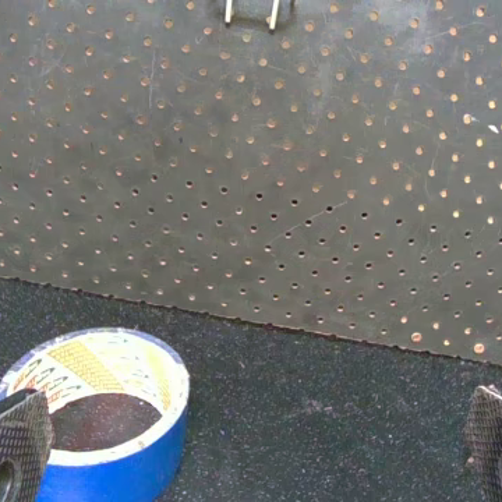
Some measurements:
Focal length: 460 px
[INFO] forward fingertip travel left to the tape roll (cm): 13
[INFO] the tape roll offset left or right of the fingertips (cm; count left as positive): +10
